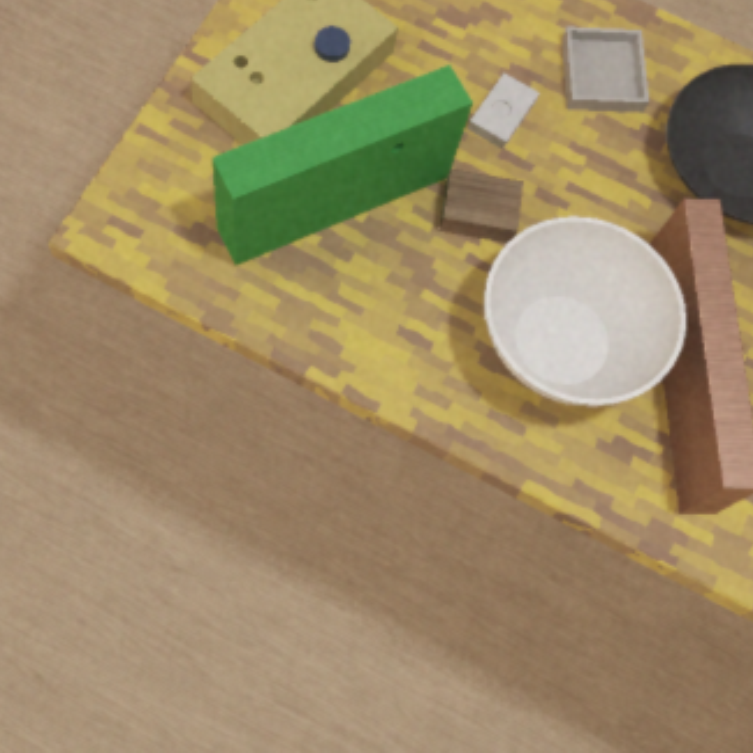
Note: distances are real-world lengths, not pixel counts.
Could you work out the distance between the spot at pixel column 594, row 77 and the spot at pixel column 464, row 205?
20.5 centimetres
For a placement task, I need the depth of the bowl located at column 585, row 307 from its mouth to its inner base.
7.2 centimetres
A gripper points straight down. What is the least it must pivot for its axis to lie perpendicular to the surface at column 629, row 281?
62°
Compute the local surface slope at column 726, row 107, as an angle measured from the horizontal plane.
31°
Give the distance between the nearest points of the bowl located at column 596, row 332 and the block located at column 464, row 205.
3.6 centimetres
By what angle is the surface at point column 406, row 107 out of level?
0°
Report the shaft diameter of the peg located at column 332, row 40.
3.3 centimetres
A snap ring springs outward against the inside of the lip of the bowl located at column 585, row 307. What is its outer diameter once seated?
15.3 centimetres
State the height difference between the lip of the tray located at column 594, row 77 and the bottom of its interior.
1.4 centimetres
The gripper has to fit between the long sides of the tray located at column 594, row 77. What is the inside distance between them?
6.5 centimetres
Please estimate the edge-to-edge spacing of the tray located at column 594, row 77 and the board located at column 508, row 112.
2.9 centimetres
